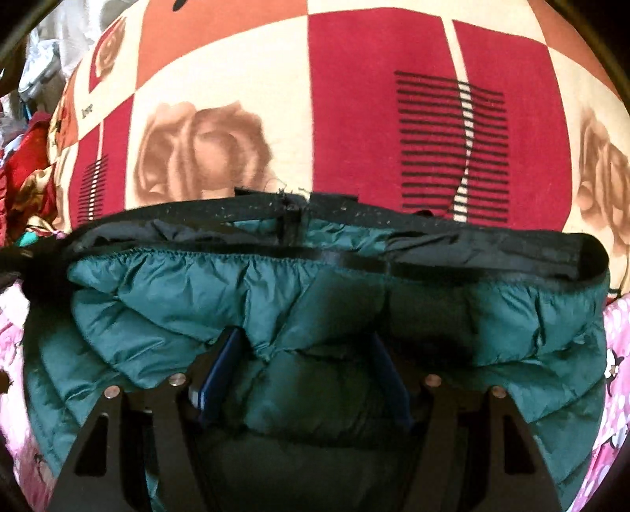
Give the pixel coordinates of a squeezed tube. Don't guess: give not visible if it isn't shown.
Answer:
not visible
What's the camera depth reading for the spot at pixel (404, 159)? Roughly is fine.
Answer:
Looking through the camera, the spot at pixel (404, 159) is about 6 inches away.
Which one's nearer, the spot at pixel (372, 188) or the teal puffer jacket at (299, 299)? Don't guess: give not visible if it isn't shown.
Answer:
Comparing the spot at pixel (372, 188) with the teal puffer jacket at (299, 299), the nearer to the camera is the teal puffer jacket at (299, 299).
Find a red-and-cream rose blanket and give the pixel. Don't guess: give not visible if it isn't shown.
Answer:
(354, 118)
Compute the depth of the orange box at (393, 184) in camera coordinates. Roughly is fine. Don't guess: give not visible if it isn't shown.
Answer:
not visible
